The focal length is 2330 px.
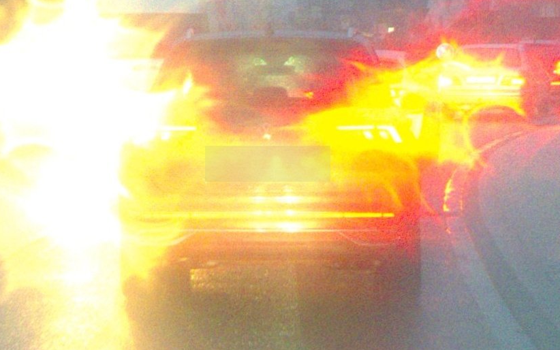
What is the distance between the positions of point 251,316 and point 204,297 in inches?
11.3

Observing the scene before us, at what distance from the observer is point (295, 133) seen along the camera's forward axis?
13.1m

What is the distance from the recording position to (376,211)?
13083 millimetres

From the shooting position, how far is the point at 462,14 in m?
58.6

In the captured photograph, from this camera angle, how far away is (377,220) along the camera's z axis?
42.9 feet

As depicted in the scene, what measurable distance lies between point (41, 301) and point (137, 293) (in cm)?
136

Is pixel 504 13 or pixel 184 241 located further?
pixel 504 13

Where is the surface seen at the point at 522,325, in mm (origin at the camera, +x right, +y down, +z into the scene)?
(1350, 834, 13103)

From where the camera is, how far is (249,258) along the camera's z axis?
42.8 ft

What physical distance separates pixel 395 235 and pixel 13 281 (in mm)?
3564

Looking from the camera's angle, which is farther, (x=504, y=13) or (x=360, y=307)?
(x=504, y=13)

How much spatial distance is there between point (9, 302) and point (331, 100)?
2554mm

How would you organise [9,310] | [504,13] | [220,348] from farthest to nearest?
[504,13], [9,310], [220,348]

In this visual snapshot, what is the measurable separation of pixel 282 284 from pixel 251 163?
70cm

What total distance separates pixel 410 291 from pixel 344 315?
39 cm

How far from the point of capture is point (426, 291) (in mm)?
13079

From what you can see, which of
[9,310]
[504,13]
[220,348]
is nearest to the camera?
[220,348]

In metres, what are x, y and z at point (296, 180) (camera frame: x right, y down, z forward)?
(0.09, 0.03, 13.19)

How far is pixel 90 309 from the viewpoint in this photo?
13.4 metres

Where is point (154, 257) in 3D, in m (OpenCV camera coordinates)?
(-0.70, 0.46, 13.10)

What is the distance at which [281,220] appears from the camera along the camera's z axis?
42.8ft

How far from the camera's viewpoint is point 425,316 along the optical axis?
43.2ft

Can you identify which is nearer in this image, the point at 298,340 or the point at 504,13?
the point at 298,340
